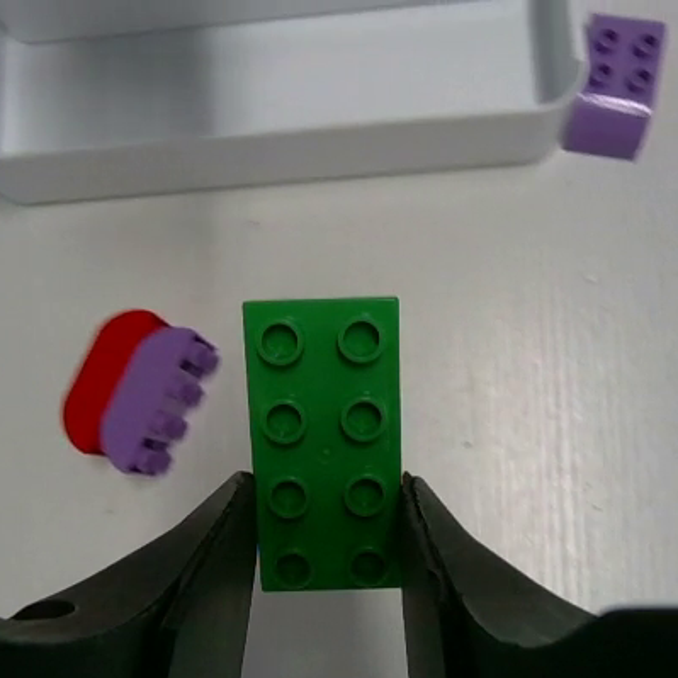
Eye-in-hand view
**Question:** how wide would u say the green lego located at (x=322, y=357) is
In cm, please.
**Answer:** 3.0

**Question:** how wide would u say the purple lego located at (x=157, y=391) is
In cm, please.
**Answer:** 3.0

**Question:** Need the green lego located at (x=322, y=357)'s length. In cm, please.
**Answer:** 6.1

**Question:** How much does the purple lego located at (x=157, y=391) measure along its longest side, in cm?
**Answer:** 6.2

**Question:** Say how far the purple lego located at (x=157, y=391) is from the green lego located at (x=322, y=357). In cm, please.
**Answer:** 15.0

